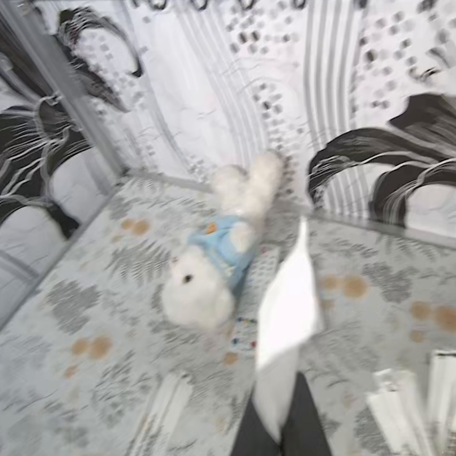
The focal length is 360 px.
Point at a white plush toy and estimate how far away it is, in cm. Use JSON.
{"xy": [207, 271], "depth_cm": 56.3}
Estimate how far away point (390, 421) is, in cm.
30.5
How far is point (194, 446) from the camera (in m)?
0.493
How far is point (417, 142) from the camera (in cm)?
55.0
